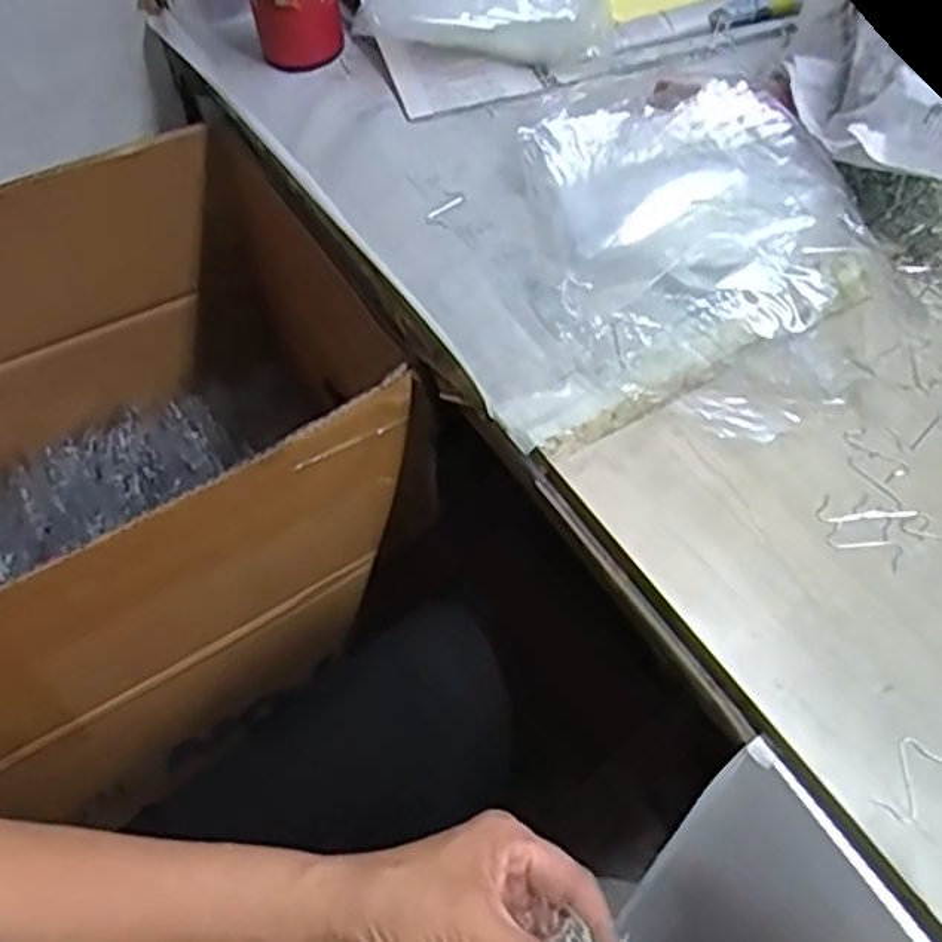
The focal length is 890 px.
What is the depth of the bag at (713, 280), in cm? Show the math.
Edge pixels: (671, 82), (671, 399)
Real size ≈ 19.7 cm
Size in the image = 399 − 82 = 317 px
Distance = focal length × real size ÷ size in the image = 890 × 19.7 ÷ 317 = 55.3 cm
